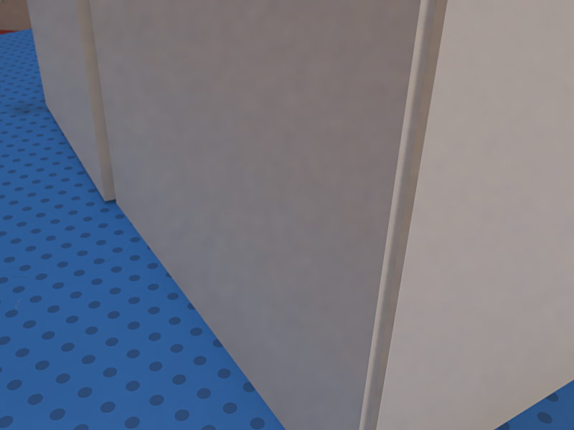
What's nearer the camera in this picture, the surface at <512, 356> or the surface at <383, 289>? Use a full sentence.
Between the surface at <512, 356> and the surface at <383, 289>, the lens is nearest to the surface at <383, 289>.
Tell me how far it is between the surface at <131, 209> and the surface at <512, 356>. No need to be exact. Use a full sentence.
Measured in 3D, the distance from the surface at <131, 209> to the surface at <512, 356> is 0.29 meters.
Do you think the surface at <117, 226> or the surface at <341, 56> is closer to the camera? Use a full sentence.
Between the surface at <117, 226> and the surface at <341, 56>, the one more in the foreground is the surface at <341, 56>.
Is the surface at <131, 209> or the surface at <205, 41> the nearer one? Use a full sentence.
Weighing the surface at <131, 209> against the surface at <205, 41> for camera distance, the nearer is the surface at <205, 41>.
